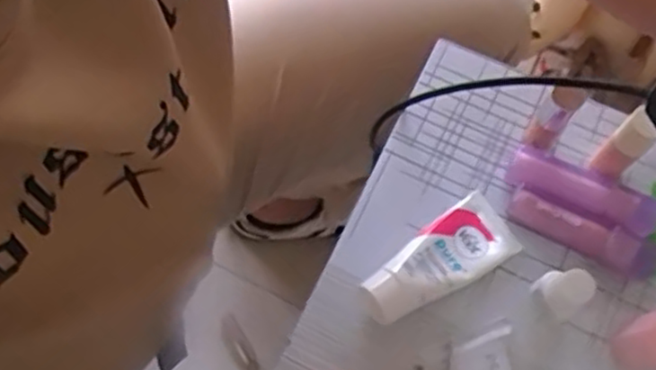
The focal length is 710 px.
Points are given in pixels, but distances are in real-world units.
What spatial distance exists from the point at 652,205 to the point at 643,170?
3.4cm

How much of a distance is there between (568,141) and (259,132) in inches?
9.11

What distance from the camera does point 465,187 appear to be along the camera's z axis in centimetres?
44.1

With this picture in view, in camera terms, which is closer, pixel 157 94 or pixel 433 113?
pixel 157 94

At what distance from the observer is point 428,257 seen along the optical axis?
0.412 m

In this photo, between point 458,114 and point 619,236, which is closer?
point 619,236

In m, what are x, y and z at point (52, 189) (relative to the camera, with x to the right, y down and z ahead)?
(-0.114, 0.002, 0.297)

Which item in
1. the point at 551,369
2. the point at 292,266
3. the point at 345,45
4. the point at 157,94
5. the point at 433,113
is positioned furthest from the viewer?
the point at 292,266

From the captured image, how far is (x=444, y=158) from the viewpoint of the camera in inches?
17.66

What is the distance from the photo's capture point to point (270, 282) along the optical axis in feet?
3.237

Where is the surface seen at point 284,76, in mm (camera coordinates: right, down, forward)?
(-33, -82, 546)

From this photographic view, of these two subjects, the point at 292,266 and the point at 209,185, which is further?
the point at 292,266

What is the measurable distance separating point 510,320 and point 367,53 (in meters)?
0.234

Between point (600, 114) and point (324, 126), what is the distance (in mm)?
210

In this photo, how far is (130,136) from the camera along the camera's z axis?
0.918 ft

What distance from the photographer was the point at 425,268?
0.408m

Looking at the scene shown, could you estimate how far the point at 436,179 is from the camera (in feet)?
1.459

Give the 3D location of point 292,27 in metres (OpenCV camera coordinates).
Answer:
(-0.027, -0.119, 0.539)

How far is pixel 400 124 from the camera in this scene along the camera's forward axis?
0.459m

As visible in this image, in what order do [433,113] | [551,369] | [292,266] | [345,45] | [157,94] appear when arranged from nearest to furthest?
[157,94]
[551,369]
[433,113]
[345,45]
[292,266]

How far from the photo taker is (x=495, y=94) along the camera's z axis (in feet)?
1.498

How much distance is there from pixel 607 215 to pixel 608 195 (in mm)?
12

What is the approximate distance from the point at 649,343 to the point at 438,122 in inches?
7.03
